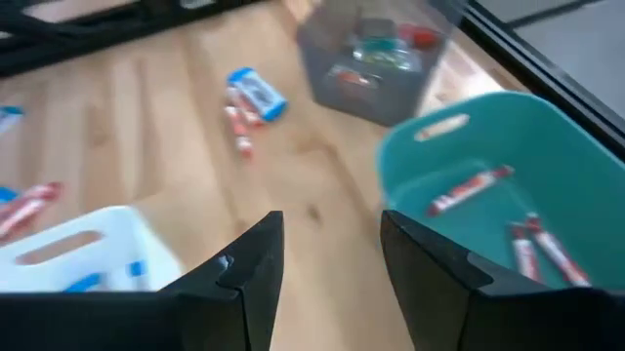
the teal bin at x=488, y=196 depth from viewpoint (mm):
280
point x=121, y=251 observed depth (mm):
253
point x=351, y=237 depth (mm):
277
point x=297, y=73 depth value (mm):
395
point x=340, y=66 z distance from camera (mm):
300
